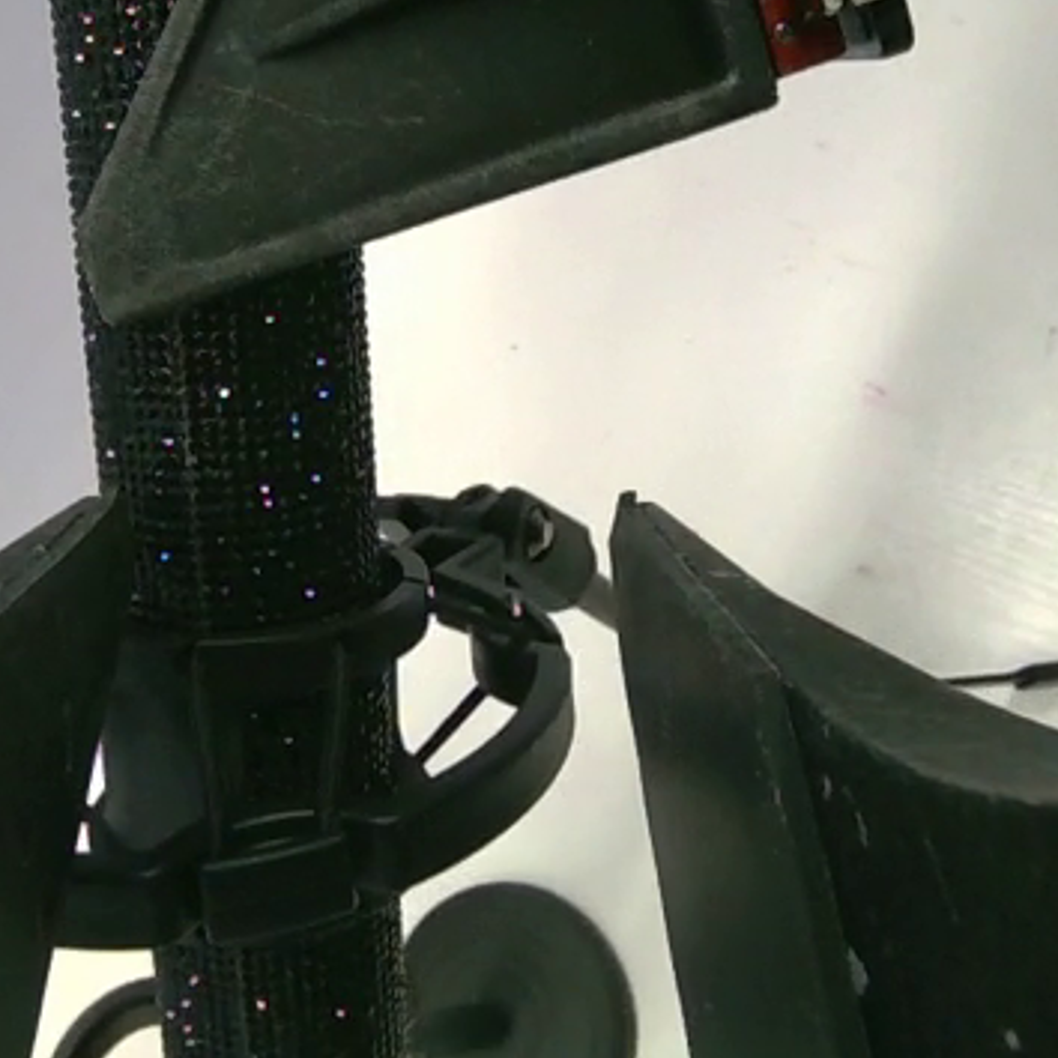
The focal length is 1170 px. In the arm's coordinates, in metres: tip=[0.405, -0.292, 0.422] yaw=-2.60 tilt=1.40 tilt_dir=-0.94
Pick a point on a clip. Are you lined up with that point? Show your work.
Clip: pixel (264, 760)
Where the gripper would land if lowered vertically: (436, 579)
Error right in the picture ≈ -0.021 m
Error up in the picture ≈ -0.025 m
Picture right, in the arm's axes = (cos(yaw), sin(yaw)) = (cos(-2.60), sin(-2.60)) = (-0.857, -0.516)
Picture up, in the arm's axes = (-sin(yaw), cos(yaw)) = (0.516, -0.857)
Move = error right × picture right + error up × picture up = -0.021 × (-0.857, -0.516) + (-0.025) × (0.516, -0.857) = (0.005, 0.032) m
New position = tip + move = (0.405, -0.292) + (0.005, 0.032) = (0.410, -0.260) m
Length of the move = √(0.005² + 0.032²) = 0.032 m
Lined up (within 0.02 m)? 0.032 ≥ 0.02, so no
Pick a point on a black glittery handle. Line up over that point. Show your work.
Black glittery handle: pixel (219, 401)
Where the gripper would land if lowered vertically: (436, 579)
Error right in the picture ≈ -0.013 m
Error up in the picture ≈ 0.015 m
Picture right, in the arm's axes = (cos(yaw), sin(yaw)) = (cos(-2.60), sin(-2.60)) = (-0.857, -0.516)
Picture up, in the arm's axes = (-sin(yaw), cos(yaw)) = (0.516, -0.857)
Move = error right × picture right + error up × picture up = -0.013 × (-0.857, -0.516) + 0.015 × (0.516, -0.857) = (0.019, -0.006) m
New position = tip + move = (0.405, -0.292) + (0.019, -0.006) = (0.424, -0.298) m
Length of the move = √(0.019² + (-0.006)²) = 0.01992 m
Lined up before the move (within 0.02 m)? 0.01992 < 0.02, so yes
